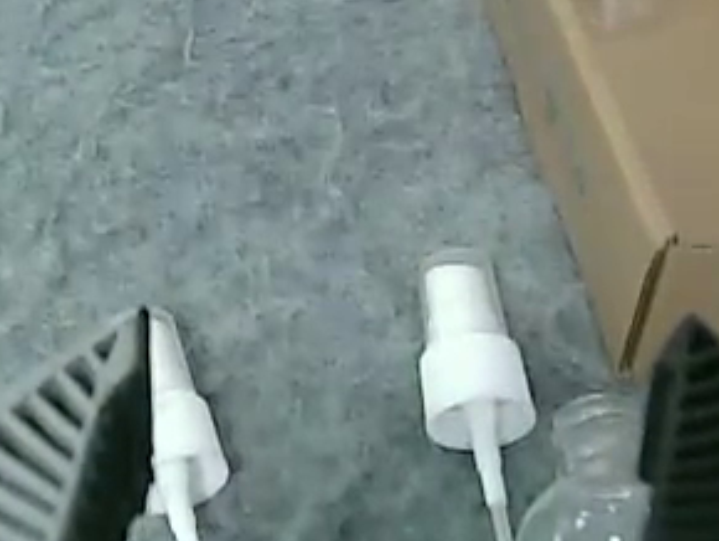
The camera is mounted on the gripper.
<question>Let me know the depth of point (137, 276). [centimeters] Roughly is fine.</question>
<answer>31 cm</answer>
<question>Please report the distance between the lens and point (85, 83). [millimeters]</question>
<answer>363 mm</answer>
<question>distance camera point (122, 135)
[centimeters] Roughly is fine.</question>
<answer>35 cm</answer>
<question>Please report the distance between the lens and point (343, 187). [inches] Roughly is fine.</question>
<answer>13 in</answer>
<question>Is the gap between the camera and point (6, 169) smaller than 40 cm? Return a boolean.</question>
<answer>true</answer>
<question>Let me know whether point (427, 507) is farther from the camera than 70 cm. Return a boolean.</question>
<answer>false</answer>
